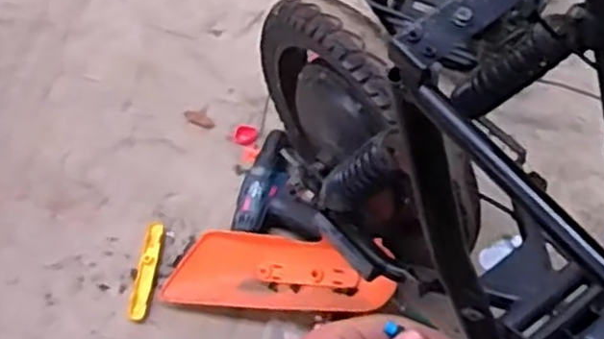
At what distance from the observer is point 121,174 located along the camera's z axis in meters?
1.242

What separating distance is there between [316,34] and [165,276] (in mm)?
480

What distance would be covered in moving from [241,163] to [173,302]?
0.837ft

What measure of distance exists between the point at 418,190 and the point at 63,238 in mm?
756

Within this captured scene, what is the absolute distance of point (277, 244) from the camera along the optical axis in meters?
1.140

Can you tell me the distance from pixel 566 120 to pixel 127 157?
2.383 feet

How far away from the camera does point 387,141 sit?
0.650m

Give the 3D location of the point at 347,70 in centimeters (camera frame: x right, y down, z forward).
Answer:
(5.0, -10.5, 83.2)

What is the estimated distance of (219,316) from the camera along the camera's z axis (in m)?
1.142

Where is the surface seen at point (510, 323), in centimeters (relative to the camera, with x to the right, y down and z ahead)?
(22.3, 16.5, 79.3)

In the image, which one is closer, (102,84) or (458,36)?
(458,36)

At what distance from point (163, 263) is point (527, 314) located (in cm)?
58.1

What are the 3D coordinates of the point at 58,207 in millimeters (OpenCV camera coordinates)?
(-388, 64, 1215)

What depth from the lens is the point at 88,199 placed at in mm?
1225

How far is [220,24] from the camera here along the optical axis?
4.544 ft

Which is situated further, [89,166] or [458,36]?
[89,166]

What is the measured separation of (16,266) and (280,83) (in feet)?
1.709

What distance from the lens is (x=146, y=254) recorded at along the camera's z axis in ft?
3.784

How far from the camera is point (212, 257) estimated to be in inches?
45.07

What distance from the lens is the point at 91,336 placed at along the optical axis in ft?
3.713
